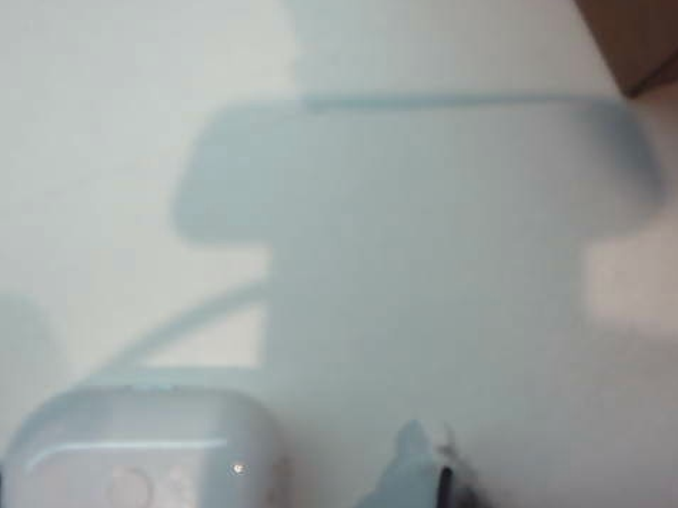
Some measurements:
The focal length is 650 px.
| earphone case pixel | <144, 488> |
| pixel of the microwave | Not in frame |
